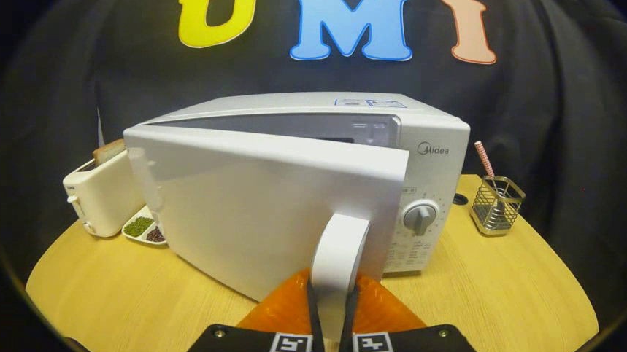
### Can you tell if the microwave near (430, 154) is more than 500 mm away from the camera? Write 1 for yes and 0 for no.
0

### Find the depth of the spot at (188, 92). I need it in mm.
Maybe 645 mm.

### Work out how far the spot at (428, 15) is from the camera's viewpoint. I need it in mm.
It's about 475 mm away.

### How far off is the spot at (495, 237) from whoever took this picture (mm)?
Depth: 318 mm.

### Along the viewing direction, how far away is the door handle near (339, 253) (mm)?
Roughly 113 mm from the viewpoint.

